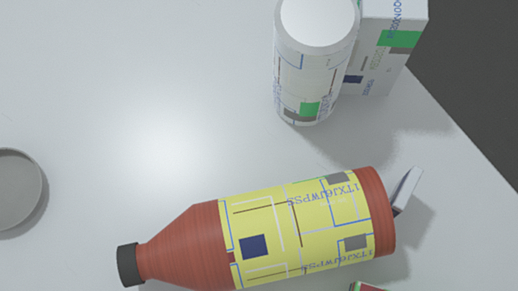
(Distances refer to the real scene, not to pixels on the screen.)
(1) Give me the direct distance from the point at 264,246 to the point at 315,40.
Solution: 13.7 centimeters
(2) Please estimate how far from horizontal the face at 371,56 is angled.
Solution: 90°
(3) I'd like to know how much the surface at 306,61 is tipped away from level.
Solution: 90°
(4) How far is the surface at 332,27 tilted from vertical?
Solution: 90°
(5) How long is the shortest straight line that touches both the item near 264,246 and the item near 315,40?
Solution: 5.0 centimeters
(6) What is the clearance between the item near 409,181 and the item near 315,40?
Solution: 7.7 centimeters
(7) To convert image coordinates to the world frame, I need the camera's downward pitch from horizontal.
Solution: 72°
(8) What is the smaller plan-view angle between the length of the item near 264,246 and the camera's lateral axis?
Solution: 12°
